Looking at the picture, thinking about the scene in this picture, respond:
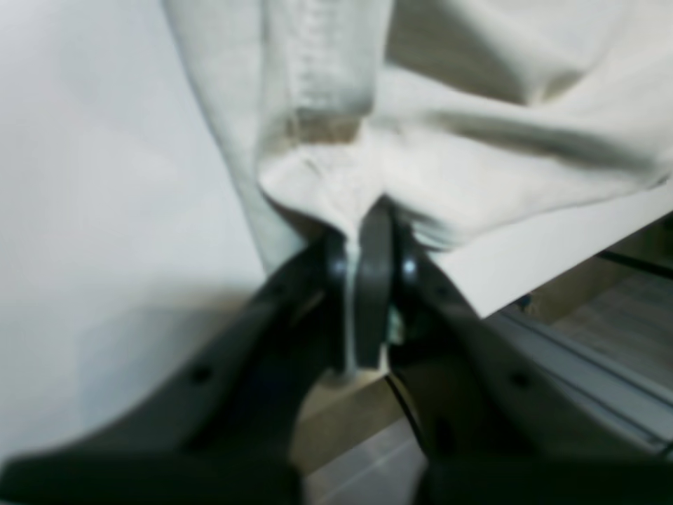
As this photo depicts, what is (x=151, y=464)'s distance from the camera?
44 mm

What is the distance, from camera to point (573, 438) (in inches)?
1.99

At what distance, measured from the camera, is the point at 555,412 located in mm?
55

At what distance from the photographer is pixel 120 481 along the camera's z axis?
0.042 meters

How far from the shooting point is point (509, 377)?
0.061 metres

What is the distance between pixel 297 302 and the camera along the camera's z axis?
0.281 ft

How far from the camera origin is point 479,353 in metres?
0.066
